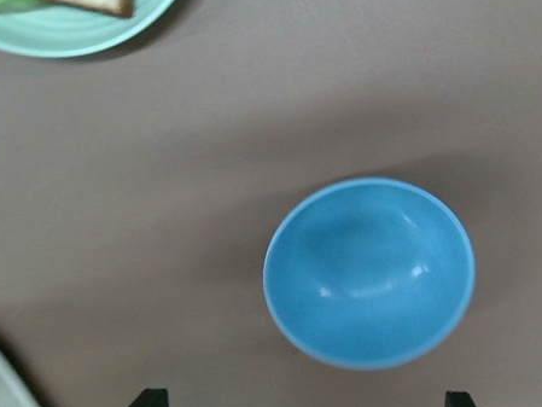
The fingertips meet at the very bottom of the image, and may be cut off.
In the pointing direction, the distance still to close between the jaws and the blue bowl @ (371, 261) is 6.9 inches.
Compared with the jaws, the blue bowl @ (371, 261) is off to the right.
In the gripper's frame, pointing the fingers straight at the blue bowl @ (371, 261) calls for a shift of 1.3 inches to the right and 0.8 inches up.
